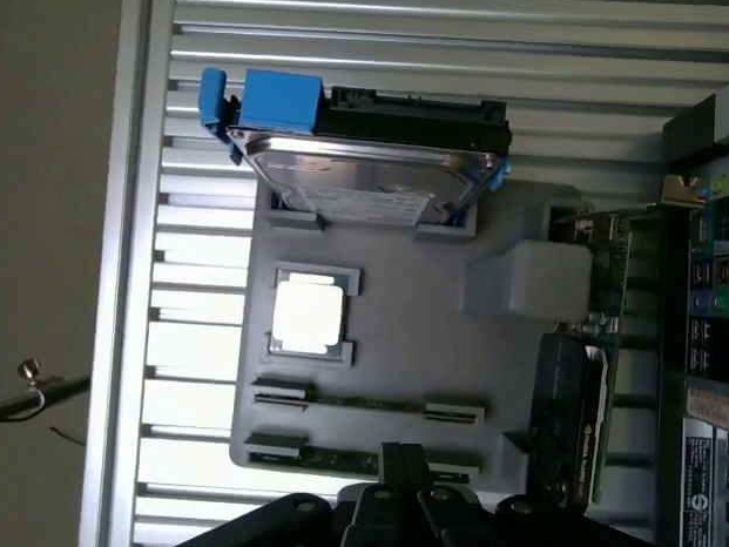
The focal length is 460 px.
deeper of pixel (490, 116) and the ram located at (366, 405) ... The ram located at (366, 405)
pixel (694, 306) distance from lens ... 11.3 in
lens-to-pixel (100, 98) distance ... 48.0 in
Euclidean pixel (638, 391)–the ram located at (366, 405) ... 7.2 in
